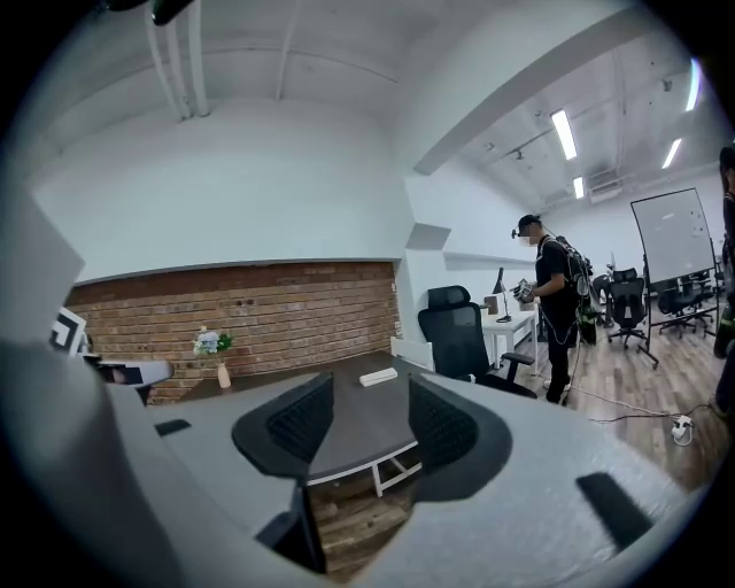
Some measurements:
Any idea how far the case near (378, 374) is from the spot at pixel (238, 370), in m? About 0.858 m, straight-line.
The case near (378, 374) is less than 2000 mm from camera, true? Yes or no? Yes
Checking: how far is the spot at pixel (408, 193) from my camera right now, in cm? That's 115.1 cm.
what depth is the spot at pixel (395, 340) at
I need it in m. About 1.126 m from the camera.
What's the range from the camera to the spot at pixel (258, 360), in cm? Looks like 92.4 cm.
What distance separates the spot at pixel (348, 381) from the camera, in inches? Approximately 30.0 in.
